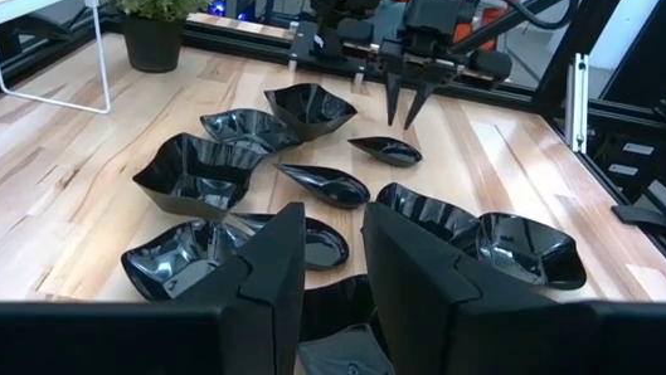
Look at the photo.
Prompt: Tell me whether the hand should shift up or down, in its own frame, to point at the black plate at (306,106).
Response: Move the gripper down.

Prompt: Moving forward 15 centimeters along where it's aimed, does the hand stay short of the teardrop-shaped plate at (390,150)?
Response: Yes

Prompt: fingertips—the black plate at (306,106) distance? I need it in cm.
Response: Around 41.1 centimeters to the black plate at (306,106).

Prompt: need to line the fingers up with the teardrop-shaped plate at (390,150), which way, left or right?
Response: right

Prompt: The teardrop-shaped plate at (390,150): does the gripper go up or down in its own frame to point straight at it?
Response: The gripper should go down.

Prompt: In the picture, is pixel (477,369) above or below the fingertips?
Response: In the picture, pixel (477,369) is below the fingertips.

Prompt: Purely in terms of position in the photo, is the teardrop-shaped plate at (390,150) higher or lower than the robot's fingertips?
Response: The teardrop-shaped plate at (390,150) is higher in the photo.

